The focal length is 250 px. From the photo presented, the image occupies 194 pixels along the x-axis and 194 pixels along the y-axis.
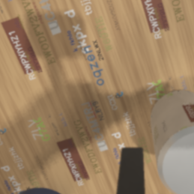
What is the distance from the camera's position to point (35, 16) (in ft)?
0.966

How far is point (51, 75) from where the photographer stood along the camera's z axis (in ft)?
1.027

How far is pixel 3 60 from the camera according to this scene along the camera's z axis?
31.6cm

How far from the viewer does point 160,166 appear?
208 millimetres

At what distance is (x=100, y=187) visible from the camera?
1.156ft

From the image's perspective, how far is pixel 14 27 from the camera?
11.89 inches

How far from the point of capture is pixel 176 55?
0.283m
